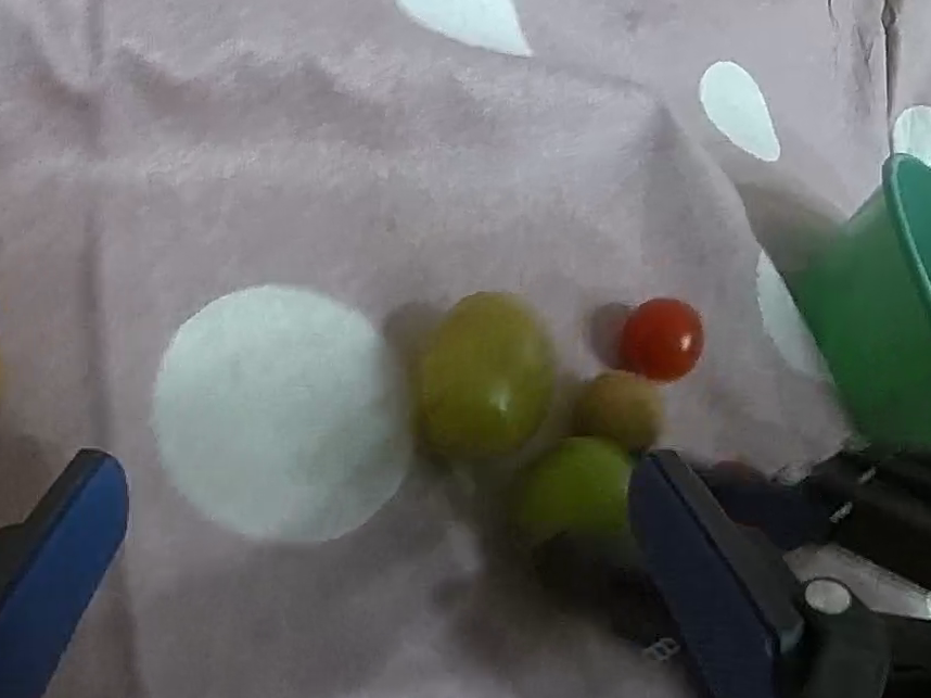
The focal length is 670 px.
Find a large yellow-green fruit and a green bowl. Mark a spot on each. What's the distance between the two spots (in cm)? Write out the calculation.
Large yellow-green fruit: at (484, 377), depth ≈ 15.7 cm
Green bowl: at (913, 283), depth ≈ 16.8 cm
Difference across the image ≈ 15.1 cm
Depth difference = 16.8 - 15.7 = 1.1 cm
Distance = √(difference across the image² + depth difference²) = √(15.1² + 1.1²) = 15.1 cm
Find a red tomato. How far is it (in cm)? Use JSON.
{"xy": [665, 332], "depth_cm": 19.6}
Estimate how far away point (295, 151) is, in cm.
20.3
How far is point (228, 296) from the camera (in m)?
0.18
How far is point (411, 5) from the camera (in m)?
0.24
